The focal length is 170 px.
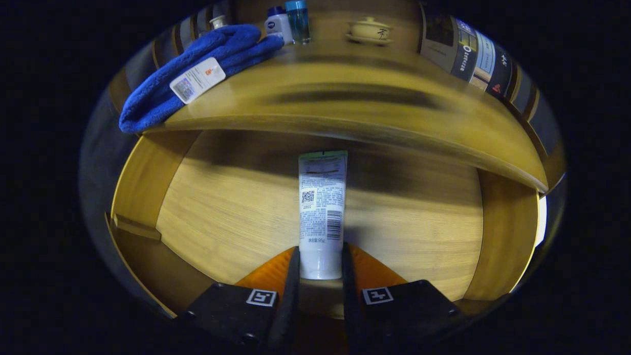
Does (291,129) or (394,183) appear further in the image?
(394,183)

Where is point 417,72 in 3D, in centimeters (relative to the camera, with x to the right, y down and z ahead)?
(9.5, -11.6, 10.4)

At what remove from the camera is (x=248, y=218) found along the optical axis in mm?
177

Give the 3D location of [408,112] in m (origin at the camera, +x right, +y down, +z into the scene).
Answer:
(0.046, -0.039, 0.069)

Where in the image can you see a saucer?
(370, 41)

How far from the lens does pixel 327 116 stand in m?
0.07

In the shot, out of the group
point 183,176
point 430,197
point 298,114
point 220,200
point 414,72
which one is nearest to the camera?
point 298,114

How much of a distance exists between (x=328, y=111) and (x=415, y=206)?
158mm

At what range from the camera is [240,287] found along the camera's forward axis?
0.207ft

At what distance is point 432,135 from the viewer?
0.06m

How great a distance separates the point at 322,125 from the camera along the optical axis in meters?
0.07

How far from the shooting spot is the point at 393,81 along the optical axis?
0.09 metres

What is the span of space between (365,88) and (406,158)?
141 millimetres

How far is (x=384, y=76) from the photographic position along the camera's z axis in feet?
0.31

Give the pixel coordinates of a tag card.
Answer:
(197, 80)

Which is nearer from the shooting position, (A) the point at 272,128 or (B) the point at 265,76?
(A) the point at 272,128

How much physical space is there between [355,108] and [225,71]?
0.14 metres

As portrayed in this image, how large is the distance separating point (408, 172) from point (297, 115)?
165 millimetres

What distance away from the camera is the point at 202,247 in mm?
161
